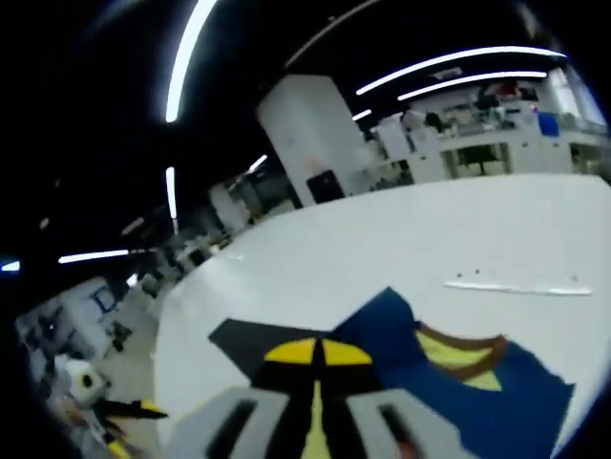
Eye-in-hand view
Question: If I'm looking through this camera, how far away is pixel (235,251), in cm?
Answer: 126.3 centimeters.

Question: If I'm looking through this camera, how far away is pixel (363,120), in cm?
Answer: 454.2 centimeters.

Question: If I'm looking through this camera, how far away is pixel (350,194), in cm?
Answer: 265.2 centimeters.

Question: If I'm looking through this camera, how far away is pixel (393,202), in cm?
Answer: 74.4 centimeters.

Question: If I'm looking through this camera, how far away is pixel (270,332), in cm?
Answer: 36.9 centimeters.

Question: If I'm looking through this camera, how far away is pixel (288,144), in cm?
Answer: 270.4 centimeters.

